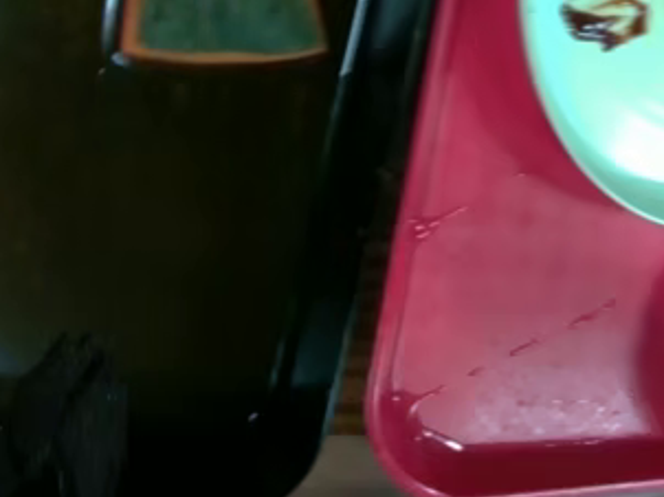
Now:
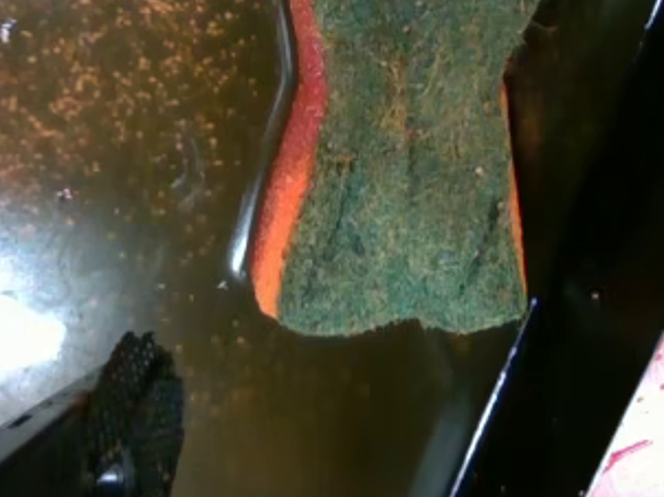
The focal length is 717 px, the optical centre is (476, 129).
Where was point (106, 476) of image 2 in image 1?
on the gripper
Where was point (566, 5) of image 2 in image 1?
out of view
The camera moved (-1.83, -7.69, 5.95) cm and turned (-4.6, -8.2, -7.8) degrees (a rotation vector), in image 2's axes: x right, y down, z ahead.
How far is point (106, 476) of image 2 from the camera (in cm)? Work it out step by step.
In image 1: it moves with the camera, so can't triangulate
Estimated depth ~ 7.9 cm
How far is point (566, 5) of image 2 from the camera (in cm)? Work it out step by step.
In image 1: out of view, so can't triangulate
Estimated depth ~ 15.3 cm
